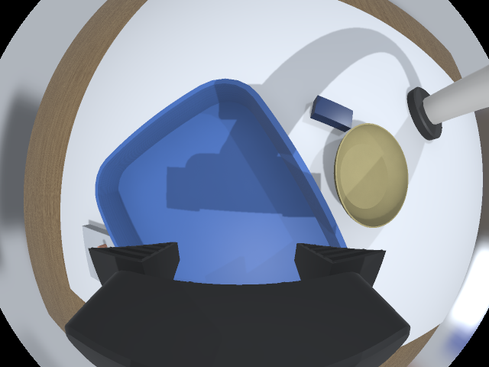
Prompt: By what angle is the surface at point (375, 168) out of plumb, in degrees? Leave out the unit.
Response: 90

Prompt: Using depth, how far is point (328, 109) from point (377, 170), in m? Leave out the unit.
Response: 0.09

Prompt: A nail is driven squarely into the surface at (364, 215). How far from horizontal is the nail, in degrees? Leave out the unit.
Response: 47

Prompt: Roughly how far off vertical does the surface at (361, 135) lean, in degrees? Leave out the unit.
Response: 45

